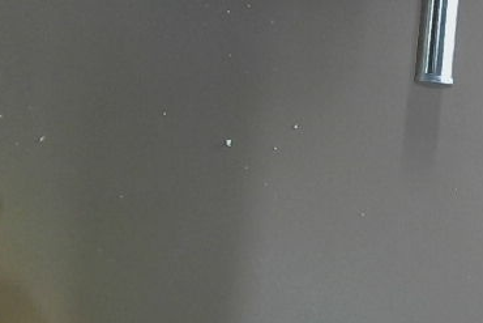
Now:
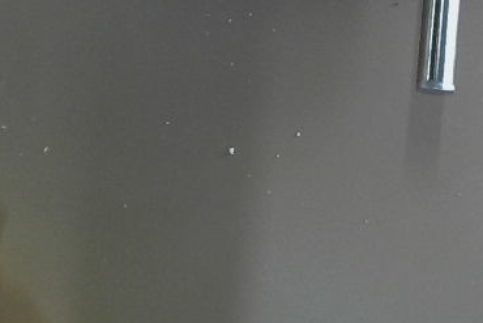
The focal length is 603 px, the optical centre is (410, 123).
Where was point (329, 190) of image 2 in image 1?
[326, 182]
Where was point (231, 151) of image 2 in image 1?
[228, 142]
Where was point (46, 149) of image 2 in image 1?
[42, 139]
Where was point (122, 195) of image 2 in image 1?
[117, 185]
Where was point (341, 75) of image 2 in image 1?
[339, 67]
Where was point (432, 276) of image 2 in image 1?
[428, 270]
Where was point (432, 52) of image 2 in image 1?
[431, 45]
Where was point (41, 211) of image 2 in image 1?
[36, 200]
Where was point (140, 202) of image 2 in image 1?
[136, 192]
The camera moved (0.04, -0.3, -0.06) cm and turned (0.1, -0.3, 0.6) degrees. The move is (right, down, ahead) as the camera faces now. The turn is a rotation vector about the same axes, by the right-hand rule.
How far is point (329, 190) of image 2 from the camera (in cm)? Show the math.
In image 1: (326, 182)
Lens distortion: small
Without the rotation = (326, 182) rotated by (-0.1, 0.3, -0.6) degrees = (330, 184)
Disparity in y = 184 - 190 = -6 px, too small to triangulate
Depth ≈ 33.7 cm
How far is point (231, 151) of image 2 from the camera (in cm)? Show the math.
In image 1: (228, 142)
Lens distortion: small
Without the rotation = (228, 142) rotated by (-0.1, 0.3, -0.6) degrees = (232, 145)
Disparity in y = 145 - 151 = -6 px, too small to triangulate
Depth ≈ 33.2 cm
